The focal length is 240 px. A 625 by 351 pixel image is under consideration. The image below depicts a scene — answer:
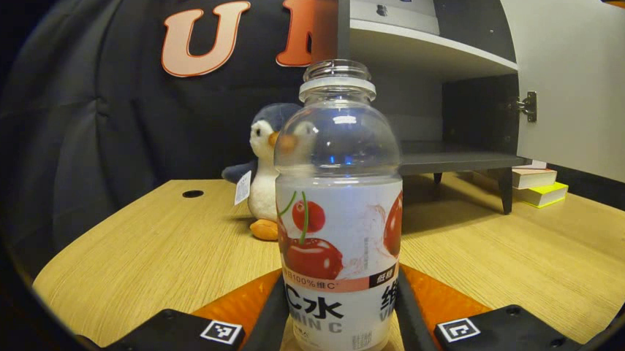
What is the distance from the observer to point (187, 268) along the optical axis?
10.16 inches

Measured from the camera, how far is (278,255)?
0.31m

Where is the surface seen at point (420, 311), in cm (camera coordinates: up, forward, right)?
(-7.3, 8.2, 4.7)

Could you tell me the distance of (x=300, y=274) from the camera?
0.10m

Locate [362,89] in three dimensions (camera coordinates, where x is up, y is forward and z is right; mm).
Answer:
(48, 106, 24)

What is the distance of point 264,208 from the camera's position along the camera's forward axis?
356 millimetres

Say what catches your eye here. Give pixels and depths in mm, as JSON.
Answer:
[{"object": "plush penguin", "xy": [264, 179], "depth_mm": 350}]

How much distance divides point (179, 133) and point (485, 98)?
0.85 meters

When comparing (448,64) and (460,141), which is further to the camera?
(460,141)

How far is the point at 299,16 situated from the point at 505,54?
605 mm

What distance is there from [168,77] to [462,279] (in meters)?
0.92

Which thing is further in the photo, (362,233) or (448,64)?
(448,64)

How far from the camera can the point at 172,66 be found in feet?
1.94

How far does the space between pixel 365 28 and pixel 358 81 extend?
7.71 inches

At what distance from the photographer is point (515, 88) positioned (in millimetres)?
282

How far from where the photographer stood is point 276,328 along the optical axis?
0.308ft

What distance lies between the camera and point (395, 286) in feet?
0.35

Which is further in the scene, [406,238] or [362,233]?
[406,238]
